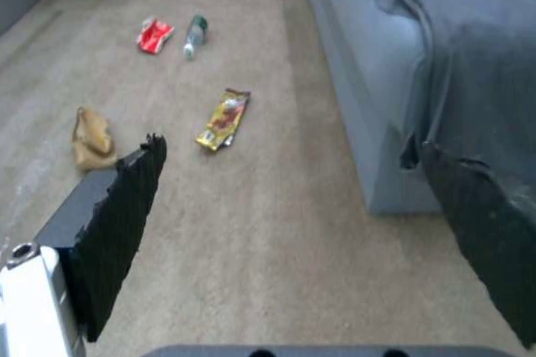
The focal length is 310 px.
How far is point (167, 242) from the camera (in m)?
0.579
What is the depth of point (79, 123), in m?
0.744
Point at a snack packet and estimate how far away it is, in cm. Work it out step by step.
Position in the image: (221, 128)
Endpoints: (213, 111), (238, 126)
Apparent span = sqrt((238 - 213)^2 + (126 - 111)^2) = 29 px
Real span: about 7.9 cm
Distance from the camera = focal length * real span / apparent span = 310 * 7.9 / 29 = 84.4 cm
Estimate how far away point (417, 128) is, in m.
0.419
